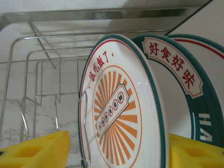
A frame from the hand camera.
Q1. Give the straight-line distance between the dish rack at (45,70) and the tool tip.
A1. Approximately 222 millimetres

